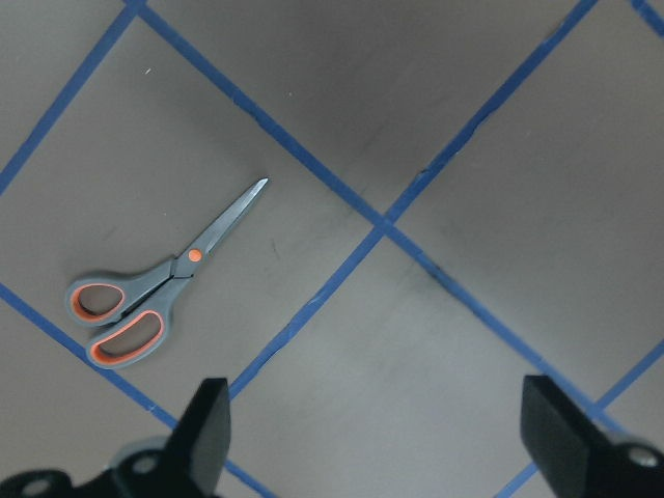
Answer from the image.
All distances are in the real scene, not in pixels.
### What's the length of the vector from the spot at (x=143, y=286) to the spot at (x=630, y=404)?
39.2 centimeters

### What's the length of the vector from the spot at (x=397, y=149) to the spot at (x=592, y=122)?
14.3 centimeters

### What's the length of the vector from the spot at (x=167, y=109) to the spot at (x=284, y=79)?
8.8 centimeters

### Is the separation between the spot at (x=167, y=109) and the camera under 20 centimeters? (Y/N)
N

### Report the depth value at the spot at (x=592, y=122).
34.9 centimeters

